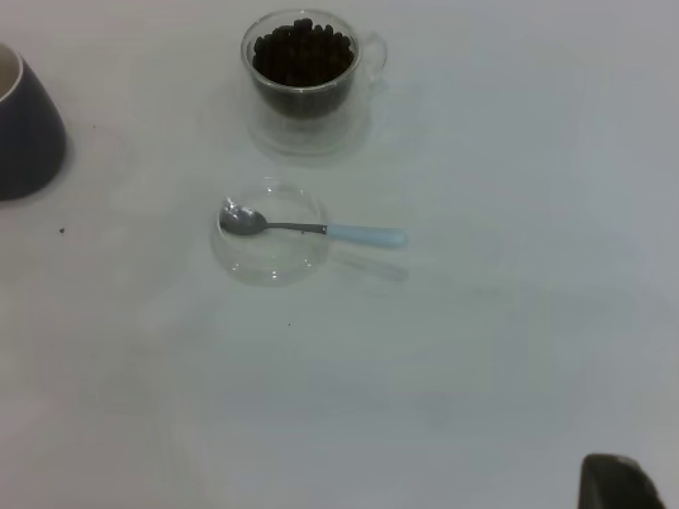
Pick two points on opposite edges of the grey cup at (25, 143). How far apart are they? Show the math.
Physical size ≈ 9.8 cm
Edge pixels: (25, 60), (25, 196)
Size in pixels = 196 - 60 = 136 px
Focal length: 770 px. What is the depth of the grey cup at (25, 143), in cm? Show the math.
Distance = focal length · physical size / size in pixels = 770 · 9.8 / 136 = 55.5 cm
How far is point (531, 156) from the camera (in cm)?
60.8
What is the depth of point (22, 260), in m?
0.54
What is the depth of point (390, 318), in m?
0.53
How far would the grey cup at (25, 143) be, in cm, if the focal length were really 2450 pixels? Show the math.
Distance = focal length · physical size / size in pixels = 2450 · 9.8 / 136 = 176.5 cm
